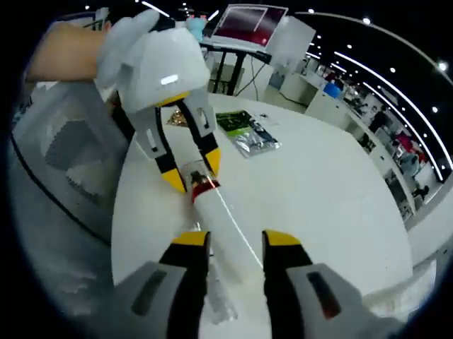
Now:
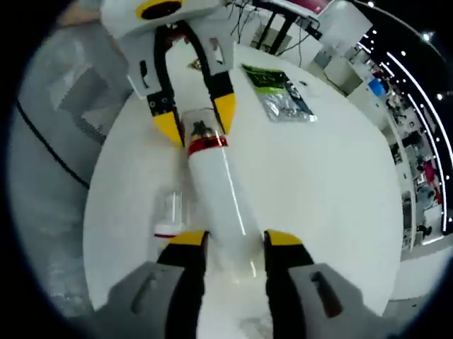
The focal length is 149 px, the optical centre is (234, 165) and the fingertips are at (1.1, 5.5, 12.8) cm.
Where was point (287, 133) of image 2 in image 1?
[261, 163]
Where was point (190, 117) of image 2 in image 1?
[187, 169]
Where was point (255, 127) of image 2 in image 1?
[234, 166]
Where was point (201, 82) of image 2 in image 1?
[188, 139]
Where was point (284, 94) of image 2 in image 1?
[250, 132]
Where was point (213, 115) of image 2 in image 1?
[204, 164]
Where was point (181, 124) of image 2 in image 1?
[182, 176]
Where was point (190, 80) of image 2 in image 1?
[176, 137]
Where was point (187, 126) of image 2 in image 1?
[186, 176]
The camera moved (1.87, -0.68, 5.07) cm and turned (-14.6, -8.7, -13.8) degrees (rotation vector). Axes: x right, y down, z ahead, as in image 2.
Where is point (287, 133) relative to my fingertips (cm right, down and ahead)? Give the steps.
Same point in image 1: (261, 163)
Lens distortion: small
With the camera's turn undone = (261, 163) rotated by (14.6, 8.7, 13.8) degrees = (291, 133)
Shift in x = 291 − 287 = 4 px, too small to triangulate
Depth by eye ≈ 21.7 cm
Right of the camera ≈ 8.2 cm
Down from the camera ≈ -5.0 cm
From the fingertips = (right, down, depth) − fingertips = (8.2, -5.0, 21.7) − (1.1, 5.5, 12.8) = (7.1, -10.5, 8.9) cm
Is that point where the fingertips would close? no
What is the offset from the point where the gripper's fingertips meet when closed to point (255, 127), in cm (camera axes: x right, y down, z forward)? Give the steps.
Same point in image 1: (234, 166)
Lens distortion: small
With the camera's turn undone = (234, 166) rotated by (14.6, 8.7, 13.8) degrees = (262, 130)
Shift in x = 262 − 255 = 7 px, too small to triangulate
Depth by eye ≈ 20.1 cm
Right of the camera ≈ 3.0 cm
Down from the camera ≈ -5.4 cm
From the fingertips = (right, down, depth) − fingertips = (3.0, -5.4, 20.1) − (1.1, 5.5, 12.8) = (1.9, -10.9, 7.3) cm
Is that point where the fingertips would close? no
